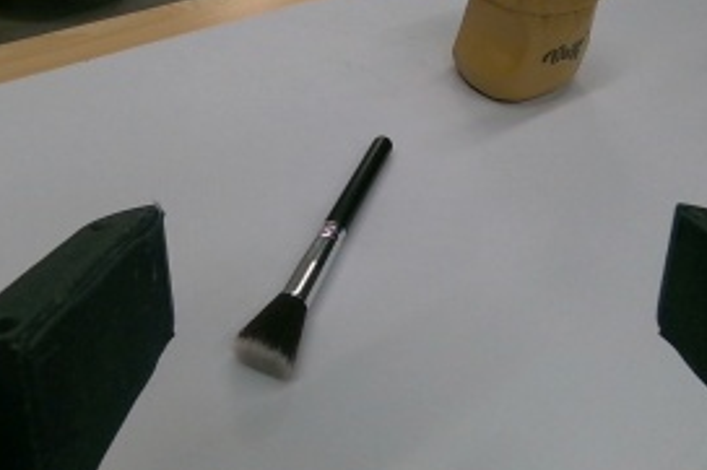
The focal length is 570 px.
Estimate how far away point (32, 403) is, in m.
0.06
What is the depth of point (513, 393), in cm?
21.9
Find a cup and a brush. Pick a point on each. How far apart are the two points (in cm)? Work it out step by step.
Cup: pixel (523, 37), depth ~ 32.7 cm
Brush: pixel (266, 346), depth ~ 21.6 cm
Offset across the image ~ 20.0 cm
Depth offset = 32.7 - 21.6 = 11.1 cm
Straight-line distance = sqrt(offset across the image**2 + depth offset**2) = sqrt(20.0**2 + 11.1**2) = 22.9 cm
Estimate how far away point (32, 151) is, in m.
0.32
